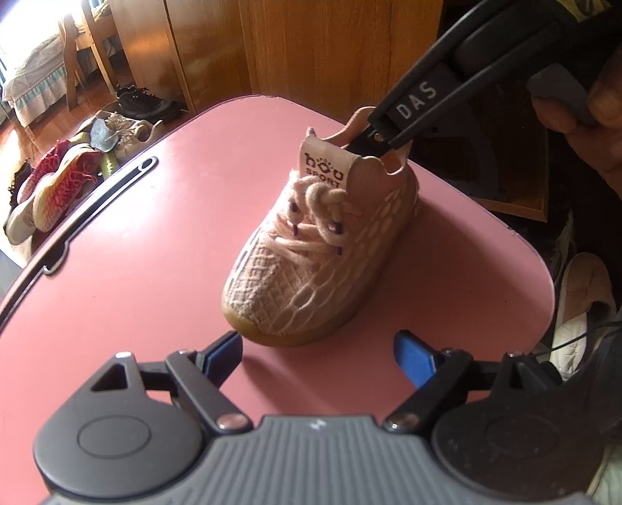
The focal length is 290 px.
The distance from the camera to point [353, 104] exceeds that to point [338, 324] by 0.13 metres.
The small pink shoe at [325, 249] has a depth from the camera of 0.13 metres.
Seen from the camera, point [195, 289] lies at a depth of 0.18 metres.
